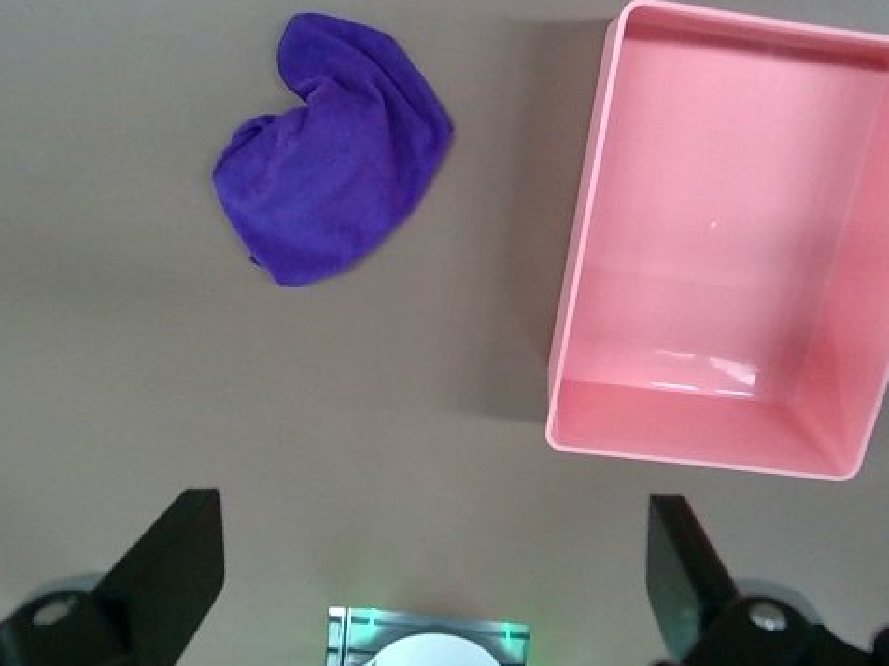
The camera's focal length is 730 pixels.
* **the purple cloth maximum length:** 0.21 metres.
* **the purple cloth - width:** 0.14 metres.
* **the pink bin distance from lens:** 0.57 metres.
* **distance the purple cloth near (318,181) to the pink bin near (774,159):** 0.36 metres.
